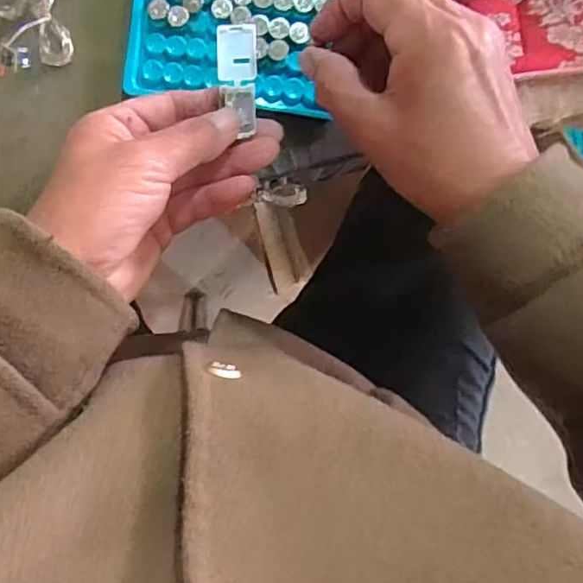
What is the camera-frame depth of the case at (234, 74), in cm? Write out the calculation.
Edge pixels: (238, 24), (238, 139)
Real size across the line of sight: about 5.8 cm
Size in pixels = 139 - 24 = 115 px
Focal length: about 610 px
Depth = focal length * real size / size in pixels = 610 * 5.8 / 115 = 30.8 cm
